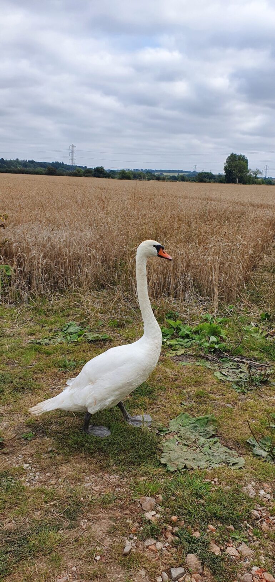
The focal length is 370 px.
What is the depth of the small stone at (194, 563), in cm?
228.1
